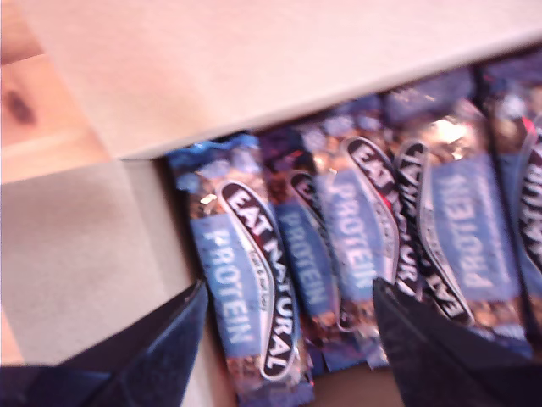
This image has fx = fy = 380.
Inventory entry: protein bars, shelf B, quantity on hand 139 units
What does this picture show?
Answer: It shows a row of wrapped snack bars in a cardboard box, with dark gripper fingers in the foreground.
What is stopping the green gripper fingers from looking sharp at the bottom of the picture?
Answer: They're blurry, but they're dark, not green.
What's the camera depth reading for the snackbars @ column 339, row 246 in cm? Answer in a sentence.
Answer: The estimated depth of the snackbars @ column 339, row 246 from the camera is 19.1 cm.
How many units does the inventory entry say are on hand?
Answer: 139 units
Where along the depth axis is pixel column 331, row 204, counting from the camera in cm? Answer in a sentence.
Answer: Pixel column 331, row 204 has a depth from the camera of 18.8 cm.
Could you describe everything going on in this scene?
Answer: Several Eat Natural protein bars in blue, partly clear wrappers are lined up in an open cardboard box. The box rests on a light wooden surface with a dark knot in it. Two dark gripper fingers reach in from the bottom of the view.
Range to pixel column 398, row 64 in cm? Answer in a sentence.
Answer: From the lens, pixel column 398, row 64 is about 12.8 cm away.
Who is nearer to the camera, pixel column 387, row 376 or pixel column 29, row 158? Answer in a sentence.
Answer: Out of pixel column 387, row 376 and pixel column 29, row 158, closest to the camera is pixel column 387, row 376.
